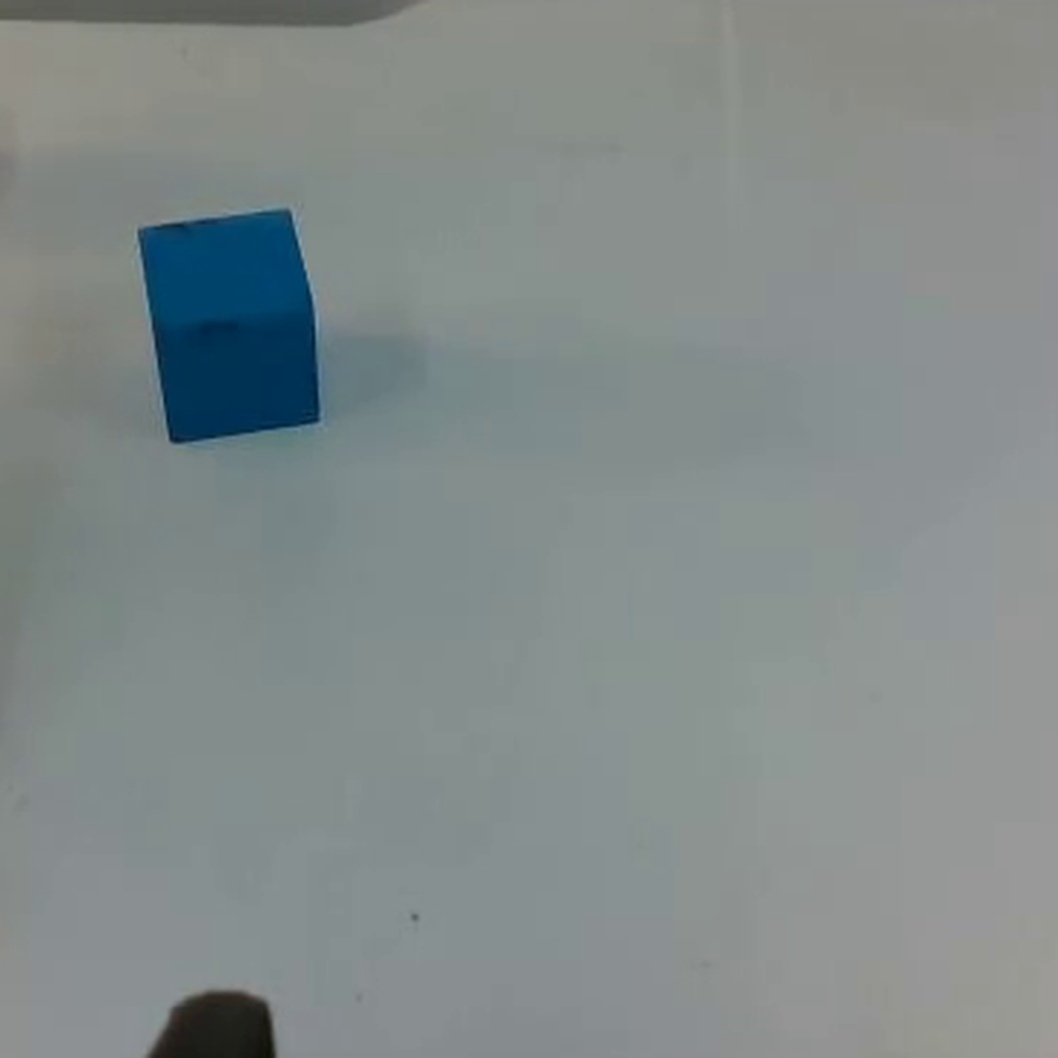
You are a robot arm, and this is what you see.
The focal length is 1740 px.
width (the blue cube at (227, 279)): 4.8 cm
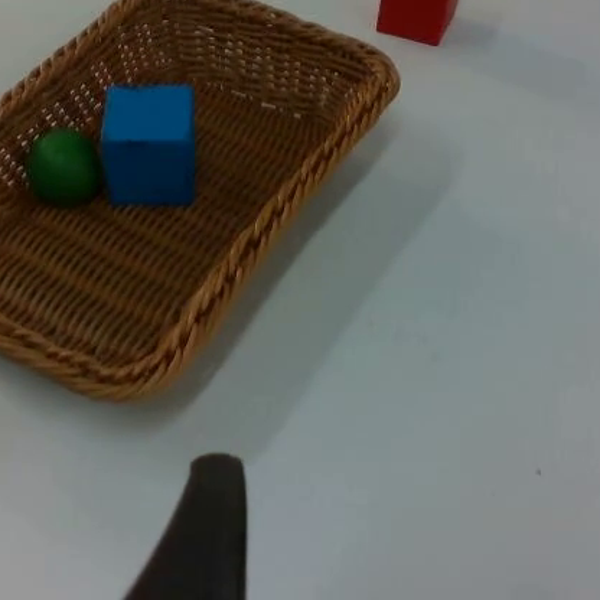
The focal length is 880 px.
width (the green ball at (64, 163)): 4.2 cm
